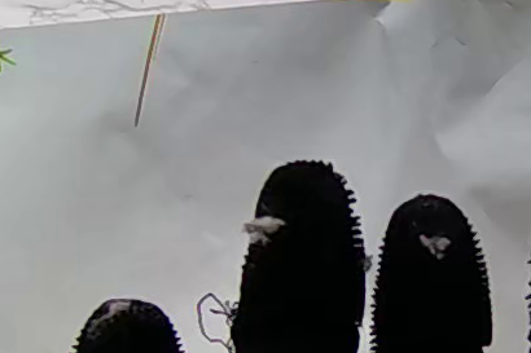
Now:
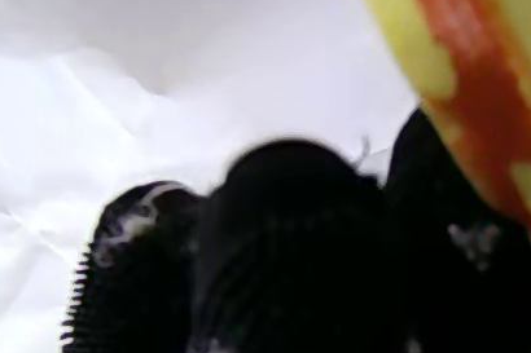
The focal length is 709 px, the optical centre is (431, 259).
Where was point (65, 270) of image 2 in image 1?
out of view
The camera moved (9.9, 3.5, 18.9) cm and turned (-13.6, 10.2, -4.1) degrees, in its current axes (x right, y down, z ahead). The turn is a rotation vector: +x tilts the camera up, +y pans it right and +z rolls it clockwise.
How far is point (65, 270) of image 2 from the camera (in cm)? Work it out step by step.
Same point in image 1: out of view, so can't triangulate
Depth ≈ 59.6 cm
